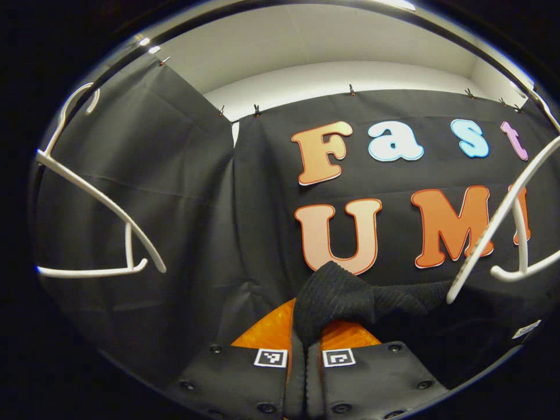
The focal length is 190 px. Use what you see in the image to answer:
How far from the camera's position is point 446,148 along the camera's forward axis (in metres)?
0.488

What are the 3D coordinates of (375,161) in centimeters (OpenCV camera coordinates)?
(36.4, -21.9, 63.3)

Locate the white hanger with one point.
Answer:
[522, 235]

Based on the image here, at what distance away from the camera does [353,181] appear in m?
0.659

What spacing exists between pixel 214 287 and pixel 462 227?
3.086 ft

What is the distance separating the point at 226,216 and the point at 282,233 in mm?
258

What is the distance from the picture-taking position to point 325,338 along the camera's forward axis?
78 millimetres

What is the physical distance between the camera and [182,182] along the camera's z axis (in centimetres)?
63.0

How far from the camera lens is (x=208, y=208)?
2.392 ft

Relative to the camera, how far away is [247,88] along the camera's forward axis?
1403mm

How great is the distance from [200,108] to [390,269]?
3.690 feet

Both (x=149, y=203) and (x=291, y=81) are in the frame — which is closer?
(x=149, y=203)

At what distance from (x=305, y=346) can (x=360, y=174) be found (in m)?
0.692

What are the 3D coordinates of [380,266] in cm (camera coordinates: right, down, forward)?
(34.0, 22.2, 54.6)

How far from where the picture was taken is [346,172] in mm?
679

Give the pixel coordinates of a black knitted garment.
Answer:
(353, 297)

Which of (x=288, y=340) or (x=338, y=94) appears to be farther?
(x=338, y=94)

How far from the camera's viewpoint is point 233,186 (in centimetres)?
88.2
